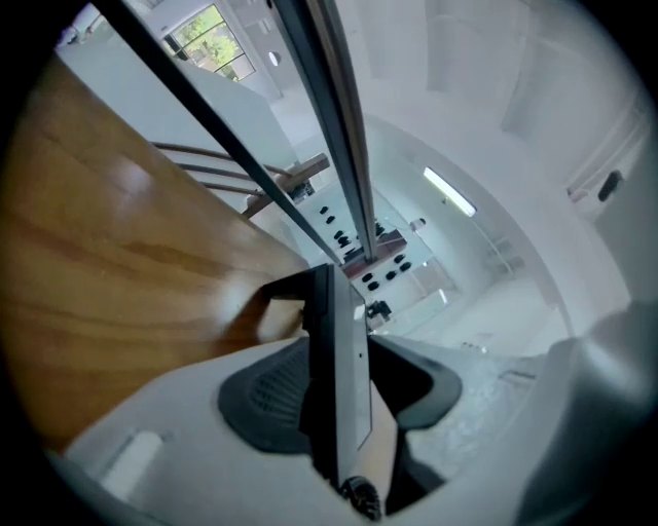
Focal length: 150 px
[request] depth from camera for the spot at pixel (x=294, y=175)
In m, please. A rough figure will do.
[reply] ~1.7 metres
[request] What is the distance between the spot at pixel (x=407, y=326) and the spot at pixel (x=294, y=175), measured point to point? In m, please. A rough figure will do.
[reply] ~3.4 metres
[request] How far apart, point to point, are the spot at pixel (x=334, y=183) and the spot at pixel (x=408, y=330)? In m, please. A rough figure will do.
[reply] ~3.8 metres
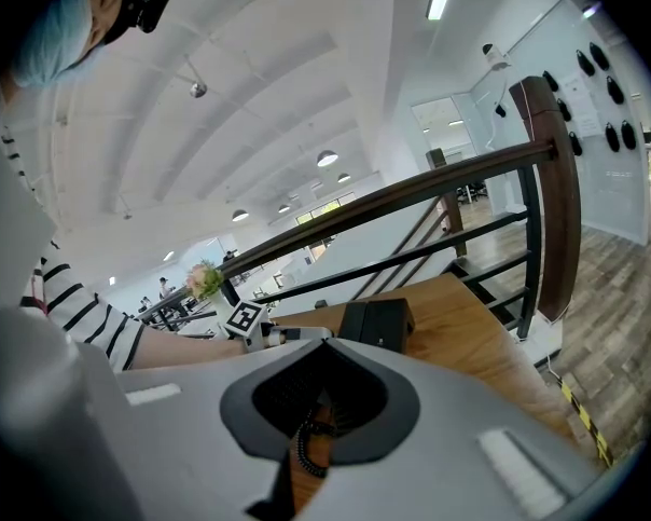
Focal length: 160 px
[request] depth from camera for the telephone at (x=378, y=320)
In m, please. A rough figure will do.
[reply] ~0.3 metres
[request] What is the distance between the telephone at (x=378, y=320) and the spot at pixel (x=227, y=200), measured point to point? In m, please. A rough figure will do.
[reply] ~6.5 metres
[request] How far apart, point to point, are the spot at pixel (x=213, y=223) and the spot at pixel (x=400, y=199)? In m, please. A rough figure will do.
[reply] ~6.0 metres
